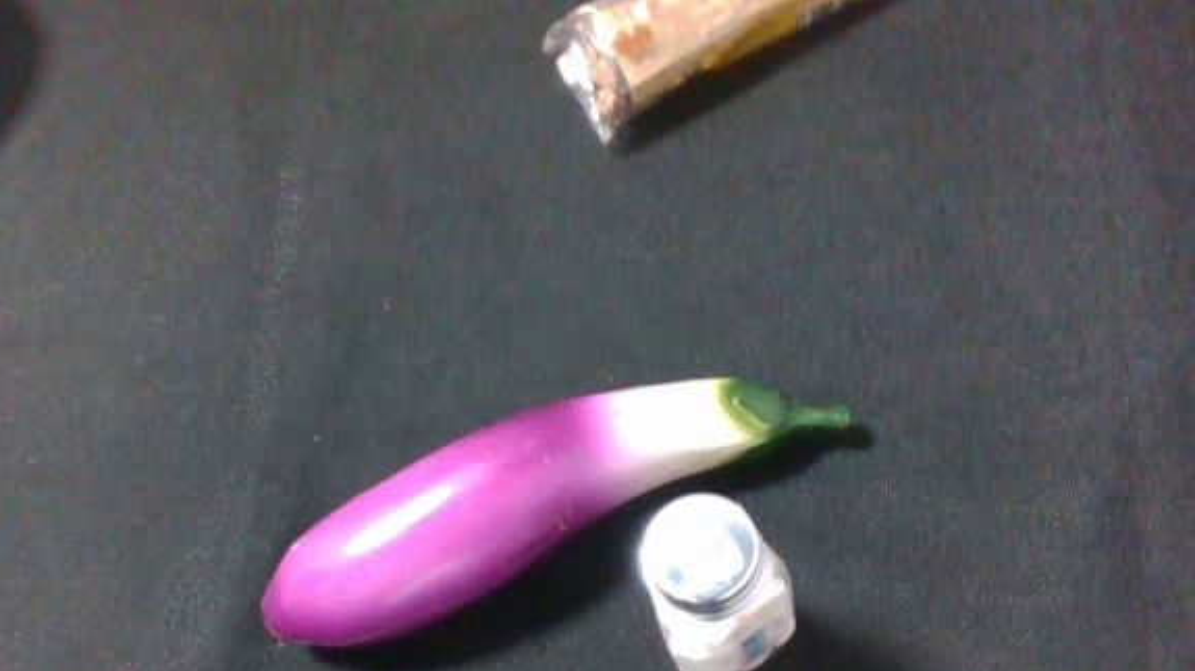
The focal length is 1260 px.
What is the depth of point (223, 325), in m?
0.495
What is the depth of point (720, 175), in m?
0.468
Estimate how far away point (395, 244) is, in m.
0.490
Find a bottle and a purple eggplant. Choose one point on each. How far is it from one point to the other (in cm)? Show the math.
Bottle: at (718, 584), depth ~ 32.8 cm
Purple eggplant: at (431, 539), depth ~ 39.5 cm
Gap in the image plane ~ 8.0 cm
Depth gap = 39.5 - 32.8 = 6.7 cm
Total distance = sqrt(gap in the image plane**2 + depth gap**2) = sqrt(8.0**2 + 6.7**2) = 10.4 cm
